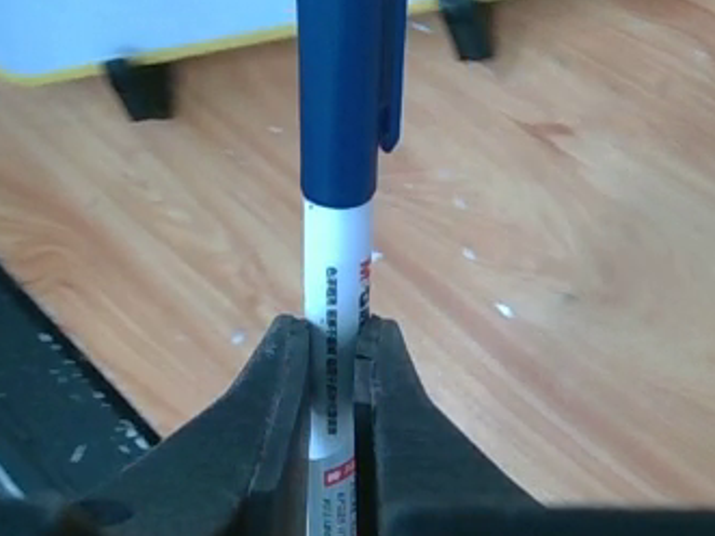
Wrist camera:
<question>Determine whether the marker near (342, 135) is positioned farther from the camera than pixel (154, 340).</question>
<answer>nope</answer>
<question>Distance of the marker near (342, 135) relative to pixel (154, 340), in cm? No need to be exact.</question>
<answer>32</answer>
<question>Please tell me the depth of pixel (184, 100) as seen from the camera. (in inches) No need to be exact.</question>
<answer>17</answer>
